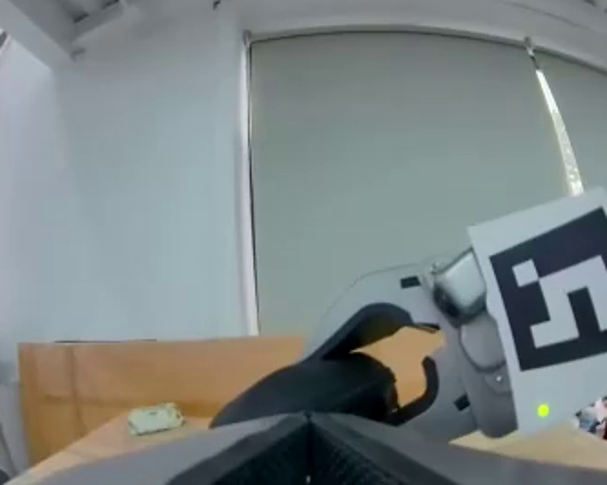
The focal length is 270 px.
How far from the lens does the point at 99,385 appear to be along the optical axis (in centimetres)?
81.1

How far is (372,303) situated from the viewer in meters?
0.171

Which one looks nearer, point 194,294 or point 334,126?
point 194,294

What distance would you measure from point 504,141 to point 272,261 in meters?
1.225

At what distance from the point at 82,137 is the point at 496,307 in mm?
1603

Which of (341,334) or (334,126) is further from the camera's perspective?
(334,126)

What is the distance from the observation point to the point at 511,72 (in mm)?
1211

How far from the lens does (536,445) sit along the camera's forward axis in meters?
0.393

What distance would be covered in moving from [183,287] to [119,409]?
1.751ft

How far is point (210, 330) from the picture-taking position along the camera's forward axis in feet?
2.936

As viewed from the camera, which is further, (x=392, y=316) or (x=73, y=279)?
(x=73, y=279)

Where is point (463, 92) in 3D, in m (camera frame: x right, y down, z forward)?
(0.781, -0.765, 1.192)

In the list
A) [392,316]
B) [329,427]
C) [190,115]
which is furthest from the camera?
[190,115]

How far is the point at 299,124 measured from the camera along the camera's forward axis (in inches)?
47.18

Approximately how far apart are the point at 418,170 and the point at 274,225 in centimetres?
65.1

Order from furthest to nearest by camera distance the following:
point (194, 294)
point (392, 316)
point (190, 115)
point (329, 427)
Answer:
1. point (190, 115)
2. point (194, 294)
3. point (392, 316)
4. point (329, 427)

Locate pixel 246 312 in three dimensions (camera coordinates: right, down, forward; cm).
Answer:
(-20.5, 25.1, 95.5)

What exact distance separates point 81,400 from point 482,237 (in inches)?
51.94

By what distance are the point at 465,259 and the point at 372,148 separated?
1.137m

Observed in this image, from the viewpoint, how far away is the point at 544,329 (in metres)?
0.083

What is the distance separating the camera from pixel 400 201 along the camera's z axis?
1100 mm

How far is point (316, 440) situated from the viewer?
0.087m

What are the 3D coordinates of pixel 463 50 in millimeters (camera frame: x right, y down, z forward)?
(851, -1068, 1242)
